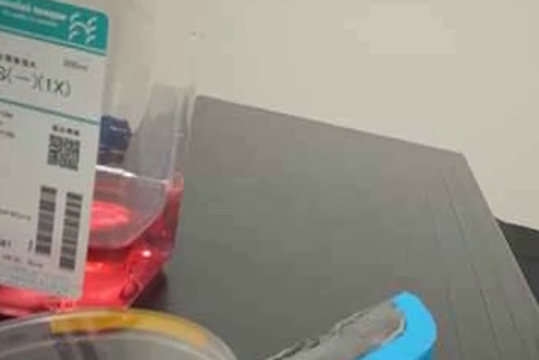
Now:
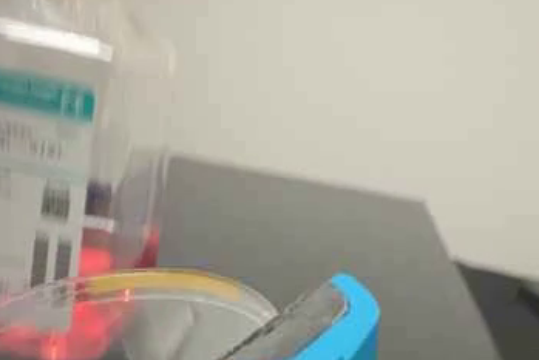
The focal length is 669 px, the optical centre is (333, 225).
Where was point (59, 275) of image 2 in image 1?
[68, 233]
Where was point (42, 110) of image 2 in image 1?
[48, 38]
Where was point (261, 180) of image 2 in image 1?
[292, 128]
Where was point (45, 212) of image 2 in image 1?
[52, 160]
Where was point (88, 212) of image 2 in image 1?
[101, 161]
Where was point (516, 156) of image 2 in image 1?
out of view
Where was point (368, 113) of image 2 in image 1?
[404, 61]
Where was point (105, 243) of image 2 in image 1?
[121, 198]
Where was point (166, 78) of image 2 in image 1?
[193, 7]
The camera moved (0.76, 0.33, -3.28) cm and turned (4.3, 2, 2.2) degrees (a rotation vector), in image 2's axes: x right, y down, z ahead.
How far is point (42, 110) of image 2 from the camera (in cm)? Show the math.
In image 1: (48, 38)
Lens distortion: small
Corrected for the turn = (48, 38) rotated by (-4.3, -2, -2.2) degrees = (19, 100)
Disparity in x = 19 - 42 = -23 px
Pixels from centre = 19 - 333 = -314 px
Depth = (focal length * move right - pixels from centre * move ahead) / disparity = (669 * 0.76 - (-314) * (-3.28)) / (-23) = (508.44 - 1029.92) / (-23) = -521.48 / (-23) = 22.7 cm
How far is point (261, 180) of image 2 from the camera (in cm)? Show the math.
In image 1: (292, 128)
Lens distortion: small
Corrected for the turn = (292, 128) rotated by (-4.3, -2, -2.2) degrees = (266, 181)
Disparity in x = 266 - 261 = 5 px, too small to triangulate
Depth: about 61.8 cm
